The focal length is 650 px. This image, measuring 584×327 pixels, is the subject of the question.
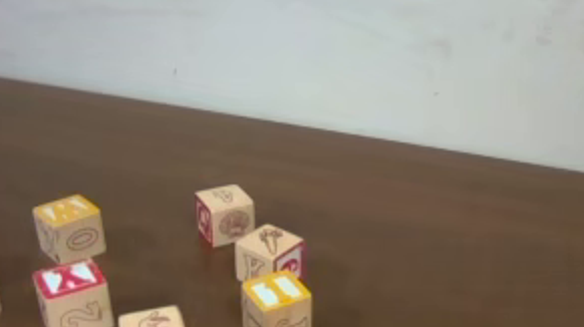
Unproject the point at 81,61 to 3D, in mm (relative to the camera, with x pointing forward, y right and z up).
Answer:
(738, -213, 105)

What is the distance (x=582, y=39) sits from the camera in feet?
1.815

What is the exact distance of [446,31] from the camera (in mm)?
594

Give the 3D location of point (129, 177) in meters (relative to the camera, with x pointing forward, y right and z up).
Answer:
(0.562, -0.128, -0.012)

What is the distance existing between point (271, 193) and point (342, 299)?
15.4 centimetres

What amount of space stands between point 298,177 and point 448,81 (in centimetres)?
17.3

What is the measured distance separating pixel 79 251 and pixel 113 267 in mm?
24

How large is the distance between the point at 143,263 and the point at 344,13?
12.04 inches

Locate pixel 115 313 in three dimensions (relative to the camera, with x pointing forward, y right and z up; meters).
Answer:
(0.402, -0.101, -0.089)

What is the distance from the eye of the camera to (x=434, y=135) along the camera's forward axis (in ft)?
2.089

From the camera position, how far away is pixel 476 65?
1.953 ft

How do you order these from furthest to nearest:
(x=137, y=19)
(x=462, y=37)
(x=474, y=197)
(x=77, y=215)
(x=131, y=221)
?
1. (x=137, y=19)
2. (x=462, y=37)
3. (x=474, y=197)
4. (x=131, y=221)
5. (x=77, y=215)

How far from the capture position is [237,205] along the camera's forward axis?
18.11 inches

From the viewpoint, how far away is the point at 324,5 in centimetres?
62.4

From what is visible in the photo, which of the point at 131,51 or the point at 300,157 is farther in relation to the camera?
the point at 131,51

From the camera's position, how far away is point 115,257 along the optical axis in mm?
456

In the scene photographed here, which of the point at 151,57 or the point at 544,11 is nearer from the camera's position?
the point at 544,11

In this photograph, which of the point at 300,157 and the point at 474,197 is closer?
the point at 474,197

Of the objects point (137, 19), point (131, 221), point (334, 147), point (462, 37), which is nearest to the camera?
point (131, 221)

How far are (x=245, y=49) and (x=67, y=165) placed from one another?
200 mm

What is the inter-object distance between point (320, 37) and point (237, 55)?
8.8 centimetres

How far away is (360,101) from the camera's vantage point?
25.56 inches

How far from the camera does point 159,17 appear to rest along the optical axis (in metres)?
0.687
